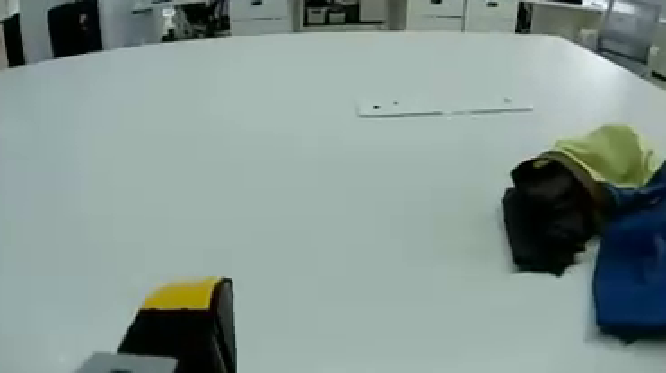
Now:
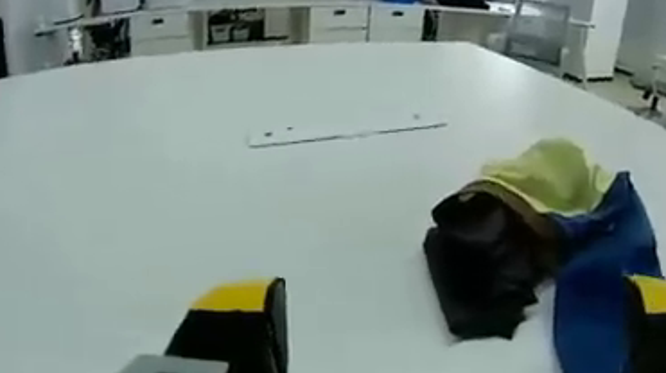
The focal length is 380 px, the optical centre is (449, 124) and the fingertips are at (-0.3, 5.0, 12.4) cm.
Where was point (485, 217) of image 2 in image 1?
[553, 178]
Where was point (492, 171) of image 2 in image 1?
[563, 145]
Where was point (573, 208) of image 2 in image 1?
[625, 182]
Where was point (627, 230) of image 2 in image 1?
out of view
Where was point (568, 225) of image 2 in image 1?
[617, 193]
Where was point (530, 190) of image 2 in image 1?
[592, 163]
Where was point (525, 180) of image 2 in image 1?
[589, 155]
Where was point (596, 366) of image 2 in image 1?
[625, 312]
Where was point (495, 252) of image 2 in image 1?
[557, 206]
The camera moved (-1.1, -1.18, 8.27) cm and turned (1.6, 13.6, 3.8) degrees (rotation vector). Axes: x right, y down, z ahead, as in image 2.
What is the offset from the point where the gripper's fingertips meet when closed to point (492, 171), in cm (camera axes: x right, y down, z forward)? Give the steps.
In image 1: (563, 145)
Lens distortion: too large to triangulate
Estimated depth ≈ 34.3 cm
Right of the camera = (x − centre x) × depth / focal length = (492 − 449) × 34.3 / 380 = 3.9 cm
Down from the camera = (y − centre y) × depth / focal length = (171 − 124) × 34.3 / 380 = 4.2 cm
From the fingertips = (right, down, depth) − fingertips = (3.9, 4.2, 34.3) − (-0.3, 5.0, 12.4) = (4.2, -0.8, 21.9) cm
If I closed now, would that point be between the fingertips? no
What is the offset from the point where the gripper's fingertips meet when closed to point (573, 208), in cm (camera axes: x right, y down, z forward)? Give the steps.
In image 1: (625, 182)
Lens distortion: too large to triangulate
Estimated depth ≈ 33.1 cm
Right of the camera ≈ 11.4 cm
Down from the camera ≈ 7.8 cm
From the fingertips = (right, down, depth) − fingertips = (11.4, 7.8, 33.1) − (-0.3, 5.0, 12.4) = (11.7, 2.8, 20.7) cm
If I closed now, would that point be between the fingertips? no
